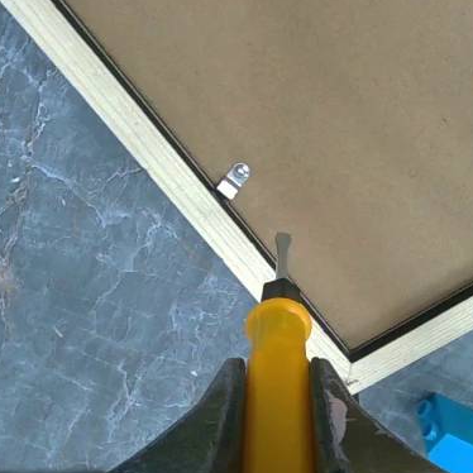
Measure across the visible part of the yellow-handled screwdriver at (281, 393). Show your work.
True span ≈ 1.4 cm
Edge pixels: (247, 393), (309, 393)
Span in the image = 309 − 247 = 62 px
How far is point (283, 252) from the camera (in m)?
0.195
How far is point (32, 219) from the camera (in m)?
0.249
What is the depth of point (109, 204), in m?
0.244
